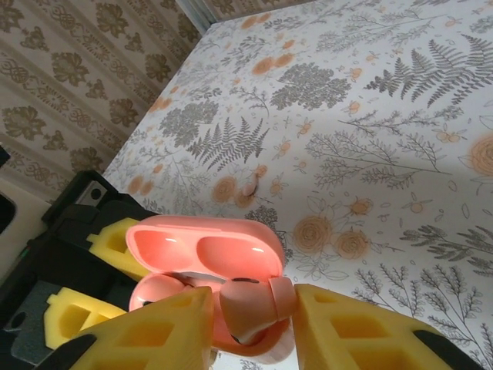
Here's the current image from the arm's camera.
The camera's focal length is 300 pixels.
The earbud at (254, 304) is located 1.5 centimetres from the end effector's fingertips.
